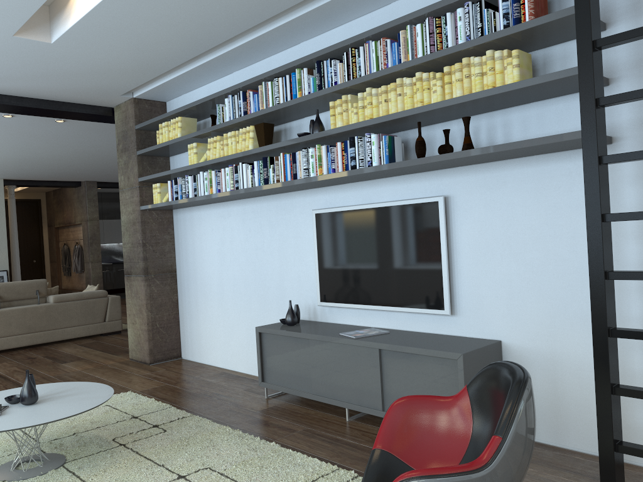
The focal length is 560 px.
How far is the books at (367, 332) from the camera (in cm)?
408.2
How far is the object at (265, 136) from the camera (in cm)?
476.2
